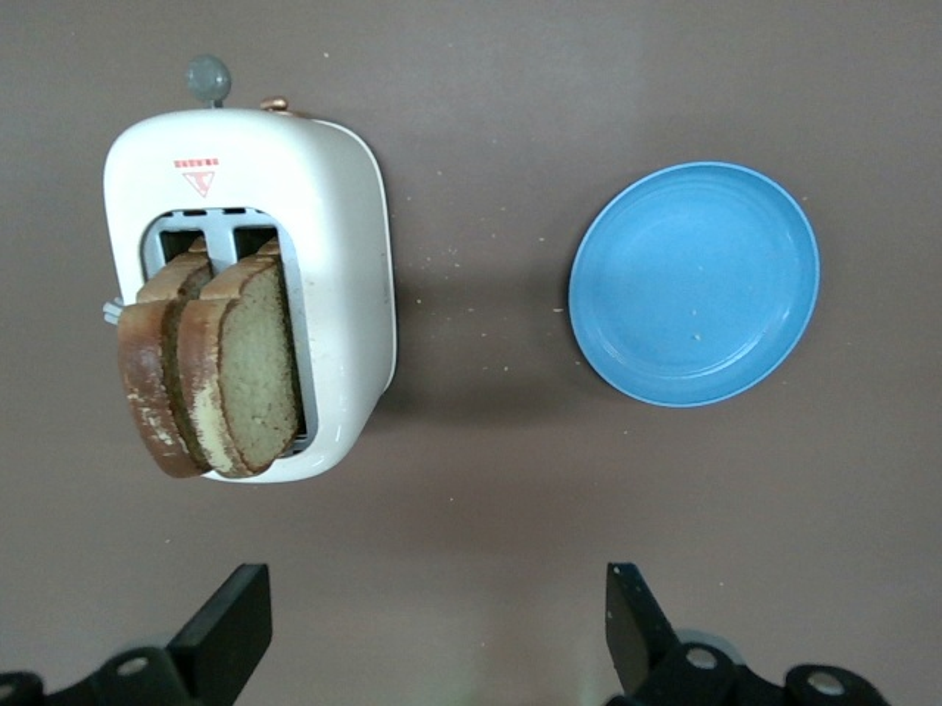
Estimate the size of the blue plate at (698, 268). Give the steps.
Real size ≈ 19.8 cm
Edges: (601, 376), (785, 193)
Apparent size = √((785 − 601)² + (376 − 193)²) = 260 px
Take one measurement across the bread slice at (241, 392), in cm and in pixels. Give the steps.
Real size ≈ 10.4 cm
Edges: (222, 273), (254, 474)
Apparent size = √((254 − 222)² + (474 − 273)²) = 204 px
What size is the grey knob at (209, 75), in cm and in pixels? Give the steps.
Real size ≈ 2.6 cm
Edges: (209, 55), (209, 106)
Apparent size = 106 − 55 = 51 px
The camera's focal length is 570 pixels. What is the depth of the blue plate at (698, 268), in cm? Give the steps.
Distance = focal length × real size / apparent size = 570 × 19.8 / 260 = 43.4 cm
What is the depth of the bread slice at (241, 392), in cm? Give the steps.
Distance = focal length × real size / apparent size = 570 × 10.4 / 204 = 29.1 cm
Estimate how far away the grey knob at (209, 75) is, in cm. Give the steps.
Distance = focal length × real size / apparent size = 570 × 2.6 / 51 = 29.1 cm
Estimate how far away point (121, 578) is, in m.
0.58
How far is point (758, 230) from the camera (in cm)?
45.4
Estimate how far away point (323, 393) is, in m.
0.34
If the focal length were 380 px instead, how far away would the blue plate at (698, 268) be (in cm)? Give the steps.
Distance = focal length × real size / apparent size = 380 × 19.8 / 260 = 28.9 cm
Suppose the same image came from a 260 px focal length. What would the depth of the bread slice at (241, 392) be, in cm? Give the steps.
Distance = focal length × real size / apparent size = 260 × 10.4 / 204 = 13.3 cm
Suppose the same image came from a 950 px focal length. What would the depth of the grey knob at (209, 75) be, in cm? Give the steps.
Distance = focal length × real size / apparent size = 950 × 2.6 / 51 = 48.4 cm
